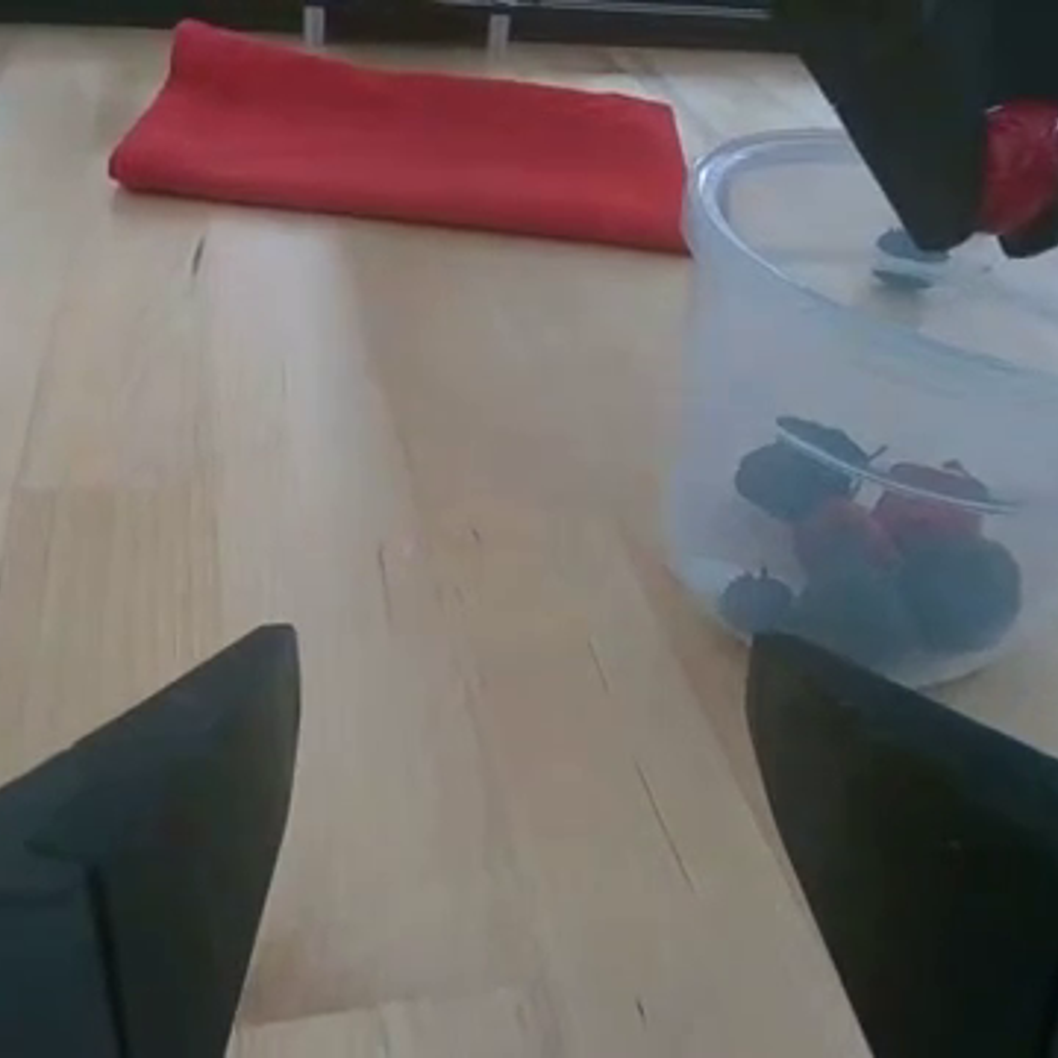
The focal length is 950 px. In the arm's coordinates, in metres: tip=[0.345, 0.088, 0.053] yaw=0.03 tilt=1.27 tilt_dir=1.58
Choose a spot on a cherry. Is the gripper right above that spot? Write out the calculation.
Cherry: at (1030, 130)
Going straight down, the gripper lands at: (494, 992)
Gap right in the picture ≈ 0.091 m
Gap up in the picture ≈ 0.102 m
Picture right, in the arm's axes = (cos(yaw), sin(yaw)) = (cos(0.03), sin(0.03)) = (1.000, 0.030)
Picture up, in the arm's axes = (-sin(yaw), cos(yaw)) = (-0.030, 1.000)
Move = gap right * picture right + gap up * picture up = 0.091 * (1.000, 0.030) + 0.102 * (-0.030, 1.000) = (0.088, 0.105) m
Target = tip + move = (0.345, 0.088) + (0.088, 0.105) = (0.433, 0.193) m
Distance to move = sqrt(0.088^2 + 0.105^2) = 0.137 m
Lined up (within 0.02 m)? 0.137 >= 0.02, so no
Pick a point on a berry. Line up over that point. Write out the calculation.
Berry: at (959, 577)
Going straight down, the gripper lands at: (494, 992)
Gap right in the picture ≈ 0.090 m
Gap up in the picture ≈ 0.064 m
Picture right, in the arm's axes = (cos(yaw), sin(yaw)) = (cos(0.03), sin(0.03)) = (1.000, 0.030)
Picture up, in the arm's axes = (-sin(yaw), cos(yaw)) = (-0.030, 1.000)
Move = gap right * picture right + gap up * picture up = 0.090 * (1.000, 0.030) + 0.064 * (-0.030, 1.000) = (0.088, 0.067) m
Target = tip + move = (0.345, 0.088) + (0.088, 0.067) = (0.433, 0.155) m
Distance to move = sqrt(0.088^2 + 0.067^2) = 0.111 m
Lined up to begin with (within 0.02 m)? 0.111 >= 0.02, so no
